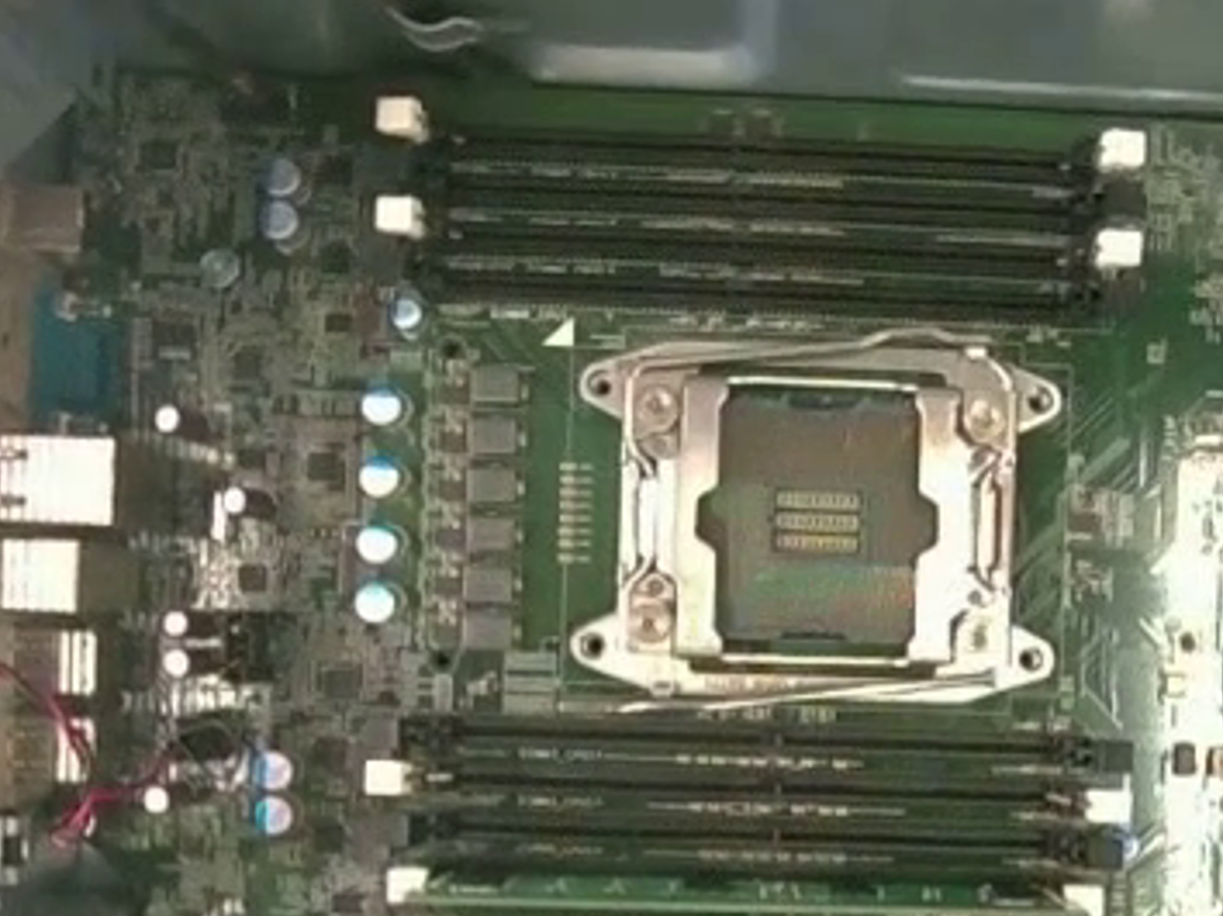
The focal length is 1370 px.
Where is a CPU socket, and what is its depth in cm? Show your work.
Pixel: (820, 496)
Opposite edges: (619, 516), (1013, 526)
Size in the image = sqrt((1013 - 619)^2 + (526 - 516)^2) = 394 px
Real size: about 8.4 cm
Distance from the camera = focal length * real size / size in the image = 1370 * 8.4 / 394 = 29.2 cm
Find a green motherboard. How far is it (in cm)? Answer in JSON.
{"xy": [727, 547], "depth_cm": 29.1}
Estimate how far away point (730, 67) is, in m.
0.29
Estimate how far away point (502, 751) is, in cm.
29.2
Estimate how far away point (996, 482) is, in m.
0.29
